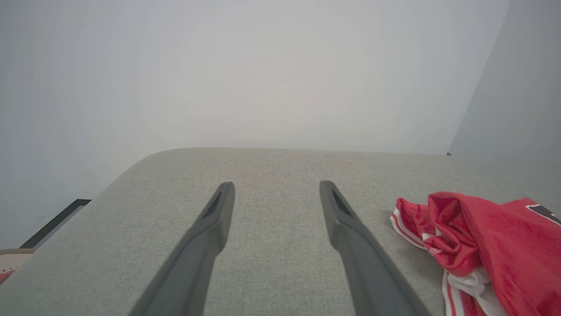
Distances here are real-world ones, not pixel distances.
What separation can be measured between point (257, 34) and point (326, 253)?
534 millimetres

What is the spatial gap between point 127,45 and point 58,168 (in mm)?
590

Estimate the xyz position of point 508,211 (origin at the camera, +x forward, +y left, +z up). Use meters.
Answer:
(0.203, -0.227, -0.060)

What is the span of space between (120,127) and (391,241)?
0.811 metres

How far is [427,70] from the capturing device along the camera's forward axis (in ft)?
1.938

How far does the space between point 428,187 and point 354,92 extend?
14.29 inches

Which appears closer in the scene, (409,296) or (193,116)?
(409,296)

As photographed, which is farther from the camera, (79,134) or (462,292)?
(79,134)

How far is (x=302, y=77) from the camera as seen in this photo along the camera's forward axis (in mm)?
607

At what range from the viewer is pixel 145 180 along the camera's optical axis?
38.4 centimetres

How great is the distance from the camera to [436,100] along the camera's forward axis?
631 millimetres

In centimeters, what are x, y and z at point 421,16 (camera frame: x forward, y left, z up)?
(52.6, -35.4, 33.7)

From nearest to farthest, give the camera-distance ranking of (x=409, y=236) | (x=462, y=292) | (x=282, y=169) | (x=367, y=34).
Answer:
1. (x=462, y=292)
2. (x=409, y=236)
3. (x=282, y=169)
4. (x=367, y=34)

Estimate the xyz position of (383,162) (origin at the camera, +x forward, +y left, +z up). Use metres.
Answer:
(0.416, -0.200, -0.022)

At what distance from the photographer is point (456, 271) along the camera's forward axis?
18.2 cm

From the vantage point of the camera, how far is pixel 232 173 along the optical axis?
0.382 m

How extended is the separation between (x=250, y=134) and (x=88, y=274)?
52.0 cm

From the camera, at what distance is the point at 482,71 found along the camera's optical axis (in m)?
0.590

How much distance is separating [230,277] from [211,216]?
0.170 m

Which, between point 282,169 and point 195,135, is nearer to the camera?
point 282,169

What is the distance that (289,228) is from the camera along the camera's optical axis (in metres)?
0.268

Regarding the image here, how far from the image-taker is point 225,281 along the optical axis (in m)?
0.214

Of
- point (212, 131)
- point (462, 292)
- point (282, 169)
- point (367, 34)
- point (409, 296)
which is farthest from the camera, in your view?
point (212, 131)
